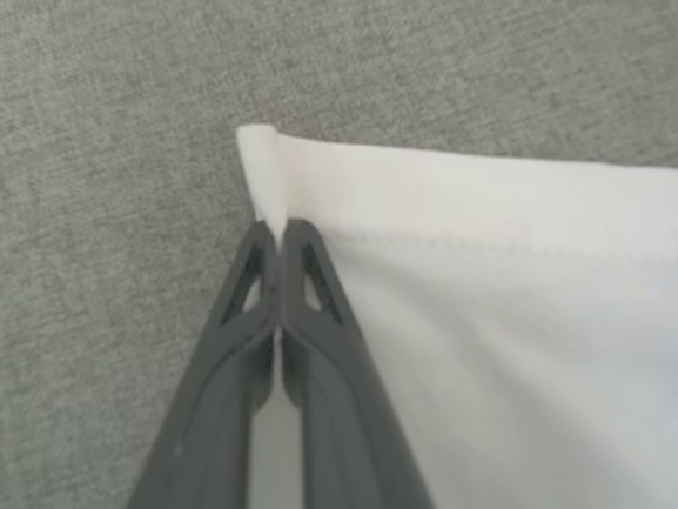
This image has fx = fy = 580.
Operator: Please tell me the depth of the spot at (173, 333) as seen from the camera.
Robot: 3.7 in.
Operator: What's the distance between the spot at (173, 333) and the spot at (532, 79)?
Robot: 3.0 in.
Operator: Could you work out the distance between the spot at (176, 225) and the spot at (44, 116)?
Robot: 1.4 in.
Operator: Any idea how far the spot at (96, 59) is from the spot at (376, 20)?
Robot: 2.1 in.
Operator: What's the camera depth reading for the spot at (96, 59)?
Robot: 4.0 in.
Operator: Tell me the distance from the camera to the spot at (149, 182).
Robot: 3.8 in.
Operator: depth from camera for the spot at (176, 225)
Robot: 3.8 in.
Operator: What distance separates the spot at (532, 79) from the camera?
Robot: 4.1 in.
